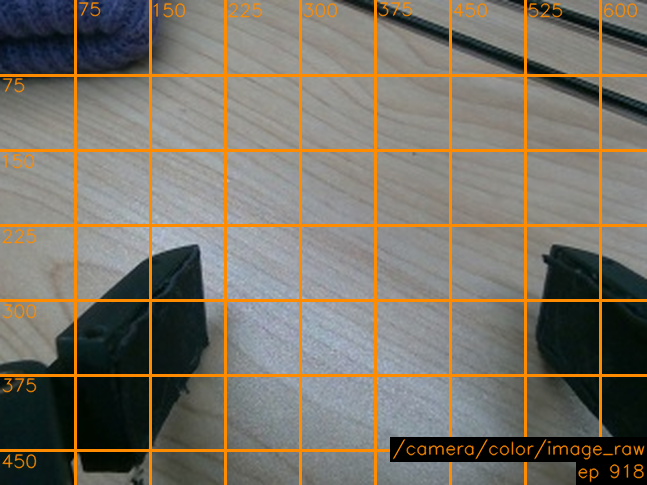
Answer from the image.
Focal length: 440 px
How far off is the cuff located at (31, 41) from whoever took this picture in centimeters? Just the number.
13.9

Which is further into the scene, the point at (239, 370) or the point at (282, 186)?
point at (282, 186)

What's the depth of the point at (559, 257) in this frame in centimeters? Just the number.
8.1

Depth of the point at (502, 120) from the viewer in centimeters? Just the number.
13.3

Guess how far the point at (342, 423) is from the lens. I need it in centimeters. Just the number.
9.4

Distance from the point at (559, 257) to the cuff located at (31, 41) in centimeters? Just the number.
16.1

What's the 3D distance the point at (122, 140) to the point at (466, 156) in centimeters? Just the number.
10.3

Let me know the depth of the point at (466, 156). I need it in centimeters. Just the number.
12.7

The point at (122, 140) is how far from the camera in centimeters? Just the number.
13.4

